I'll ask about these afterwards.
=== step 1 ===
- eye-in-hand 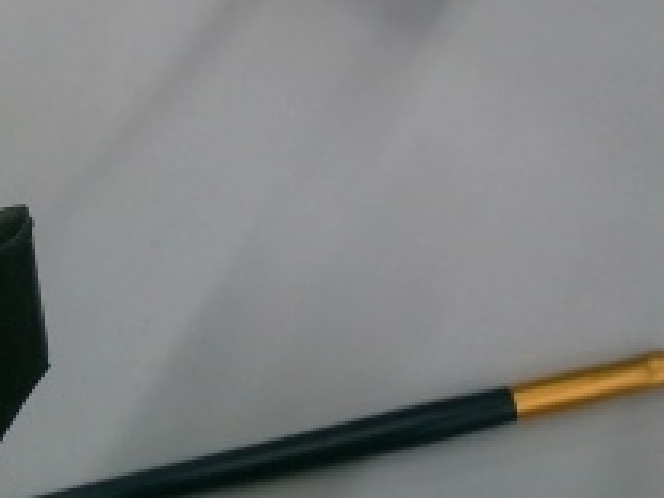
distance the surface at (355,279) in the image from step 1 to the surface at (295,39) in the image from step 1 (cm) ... 6
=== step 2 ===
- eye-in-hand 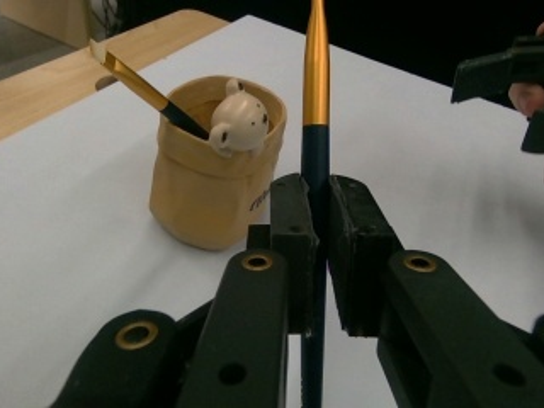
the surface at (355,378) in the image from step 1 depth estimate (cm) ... 15
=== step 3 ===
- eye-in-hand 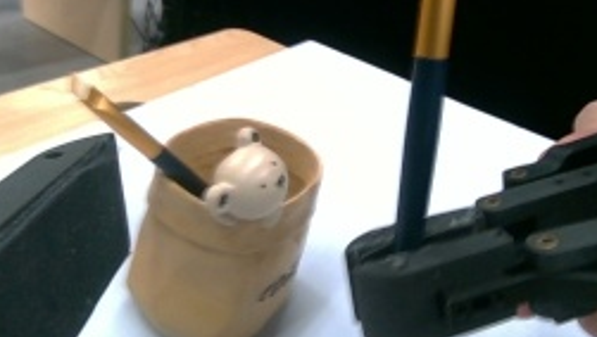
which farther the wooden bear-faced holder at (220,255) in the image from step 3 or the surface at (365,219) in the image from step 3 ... surface at (365,219) in the image from step 3
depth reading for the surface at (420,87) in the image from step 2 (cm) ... 46
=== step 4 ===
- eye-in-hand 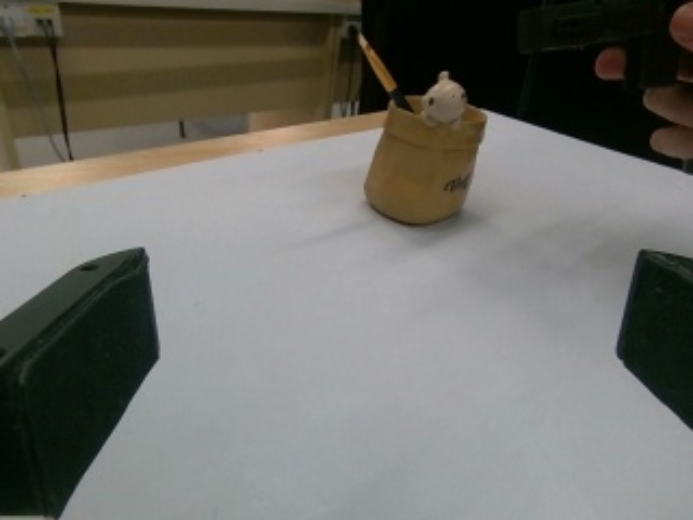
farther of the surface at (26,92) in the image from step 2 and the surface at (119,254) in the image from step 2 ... surface at (26,92) in the image from step 2
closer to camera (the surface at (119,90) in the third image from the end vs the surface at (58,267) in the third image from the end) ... surface at (58,267) in the third image from the end
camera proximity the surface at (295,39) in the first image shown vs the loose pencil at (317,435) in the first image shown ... loose pencil at (317,435) in the first image shown
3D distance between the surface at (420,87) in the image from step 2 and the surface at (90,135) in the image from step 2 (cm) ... 38
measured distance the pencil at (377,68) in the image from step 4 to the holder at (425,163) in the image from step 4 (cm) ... 7
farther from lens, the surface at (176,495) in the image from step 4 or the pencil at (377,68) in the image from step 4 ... pencil at (377,68) in the image from step 4
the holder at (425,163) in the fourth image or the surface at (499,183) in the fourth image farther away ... surface at (499,183) in the fourth image
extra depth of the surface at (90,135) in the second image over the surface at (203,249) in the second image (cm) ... 6
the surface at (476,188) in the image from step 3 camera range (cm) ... 39
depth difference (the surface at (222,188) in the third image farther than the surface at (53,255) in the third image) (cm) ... 11
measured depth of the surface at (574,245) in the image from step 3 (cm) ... 12
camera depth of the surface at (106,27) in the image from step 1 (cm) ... 17
